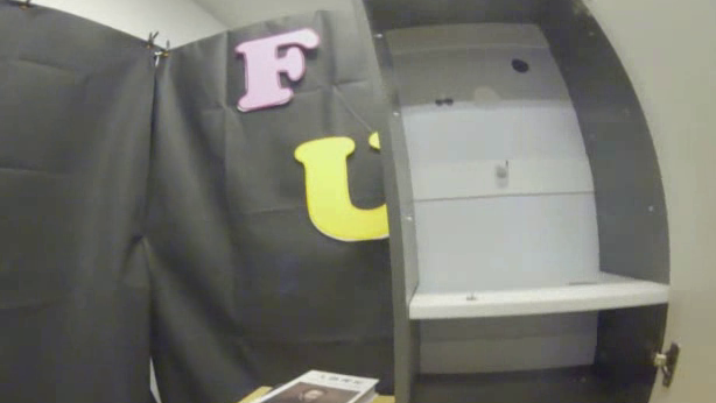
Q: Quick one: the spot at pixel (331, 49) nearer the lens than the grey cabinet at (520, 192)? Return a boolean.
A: False
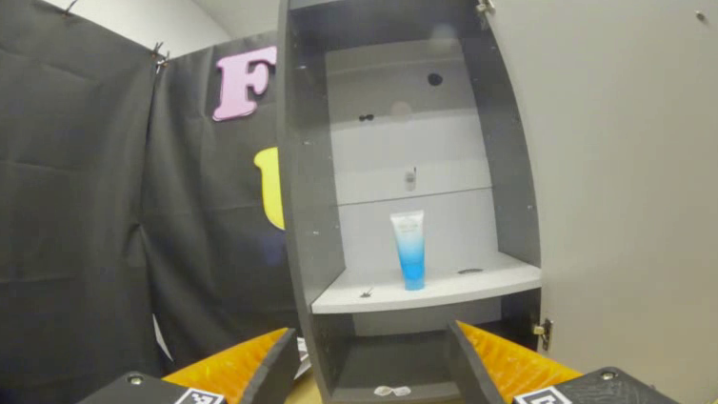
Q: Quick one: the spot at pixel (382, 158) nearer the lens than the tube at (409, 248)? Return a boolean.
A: False
